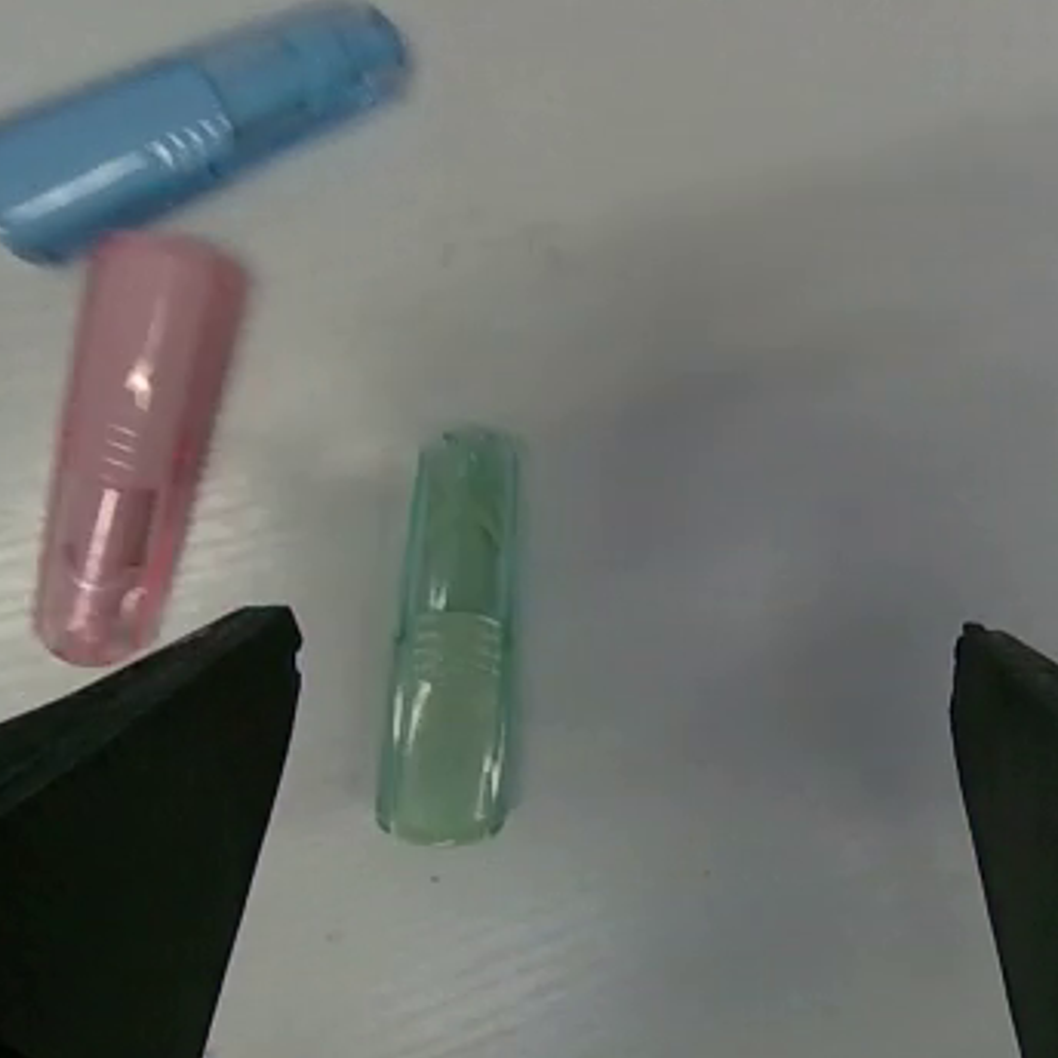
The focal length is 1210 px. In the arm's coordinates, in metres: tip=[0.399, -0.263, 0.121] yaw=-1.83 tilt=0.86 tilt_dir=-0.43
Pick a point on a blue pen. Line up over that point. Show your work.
Blue pen: pixel (93, 161)
Spot straight below the gripper: (537, 571)
Gap right in the image ≈ -0.086 m
Gap up in the image ≈ 0.080 m
Image right, in the arm's axes = (cos(yaw), sin(yaw)) = (cos(-1.83), sin(-1.83)) = (-0.256, -0.967)
Image up, in the arm's axes = (-sin(yaw), cos(yaw)) = (0.967, -0.256)
Move = gap right × image right + gap up × image up = -0.086 × (-0.256, -0.967) + 0.080 × (0.967, -0.256) = (0.099, 0.063) m
Goal = tip + move = (0.399, -0.263) + (0.099, 0.063) = (0.498, -0.200) m
Distance to move = √(0.099² + 0.063²) = 0.117 m
Lined up to begin with (within 0.02 m)? 0.117 ≥ 0.02, so no
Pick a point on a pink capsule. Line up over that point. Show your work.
Pink capsule: pixel (161, 309)
Spot straight below the gripper: (537, 571)
Gap right in the image ≈ -0.074 m
Gap up in the image ≈ 0.053 m
Image right, in the arm's axes = (cos(yaw), sin(yaw)) = (cos(-1.83), sin(-1.83)) = (-0.256, -0.967)
Image up, in the arm's axes = (-sin(yaw), cos(yaw)) = (0.967, -0.256)
Move = gap right × image right + gap up × image up = -0.074 × (-0.256, -0.967) + 0.053 × (0.967, -0.256) = (0.070, 0.058) m
Goal = tip + move = (0.399, -0.263) + (0.070, 0.058) = (0.469, -0.205) m
Distance to move = √(0.070² + 0.058²) = 0.091 m
Lined up to begin with (within 0.02 m)? 0.091 ≥ 0.02, so no
